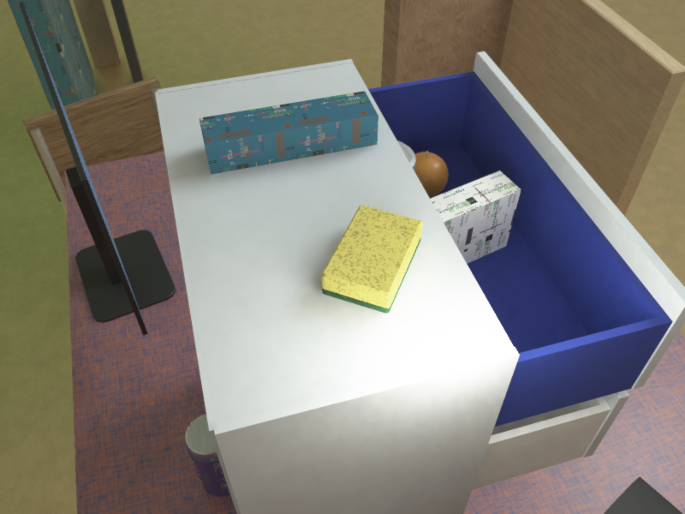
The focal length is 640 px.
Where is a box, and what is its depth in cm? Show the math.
Position in the image: (288, 131)
Edge pixels: (204, 146), (377, 115)
Span in pixels = √((377 - 204)² + (146 - 115)²) = 176 px
Real span ≈ 17.6 cm
Depth = focal length · real span / span in pixels = 640 · 17.6 / 176 = 64.0 cm
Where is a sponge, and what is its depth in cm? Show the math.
Position in the image: (372, 259)
Edge pixels: (339, 243), (406, 272)
Span in pixels = √((406 - 339)² + (272 - 243)²) = 73 px
Real span ≈ 6.2 cm
Depth = focal length · real span / span in pixels = 640 · 6.2 / 73 = 54.4 cm
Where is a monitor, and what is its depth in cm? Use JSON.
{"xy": [130, 246], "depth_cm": 140.5}
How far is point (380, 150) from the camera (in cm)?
67.1
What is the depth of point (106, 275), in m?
1.348
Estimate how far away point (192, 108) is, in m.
0.724
